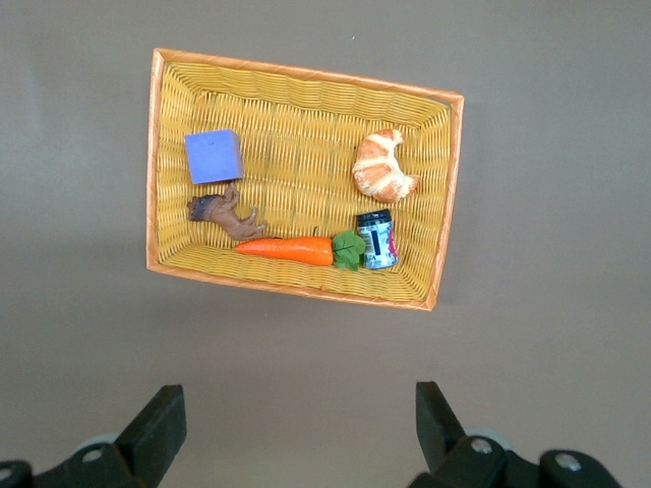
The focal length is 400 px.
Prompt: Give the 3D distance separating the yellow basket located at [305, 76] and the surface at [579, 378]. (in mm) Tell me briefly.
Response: About 594 millimetres, straight-line.

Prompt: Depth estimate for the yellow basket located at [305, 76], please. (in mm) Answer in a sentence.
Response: It's roughly 475 millimetres from the lens.

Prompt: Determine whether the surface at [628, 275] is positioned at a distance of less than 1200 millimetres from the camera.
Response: Yes

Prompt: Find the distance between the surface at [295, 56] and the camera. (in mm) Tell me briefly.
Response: Roughly 538 millimetres.

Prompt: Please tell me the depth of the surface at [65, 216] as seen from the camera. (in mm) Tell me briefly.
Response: 570 millimetres from the camera.

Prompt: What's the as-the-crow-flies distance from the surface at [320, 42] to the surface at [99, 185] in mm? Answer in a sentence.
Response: My estimate is 375 millimetres.

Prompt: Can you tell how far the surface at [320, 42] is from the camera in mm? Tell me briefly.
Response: About 535 millimetres.

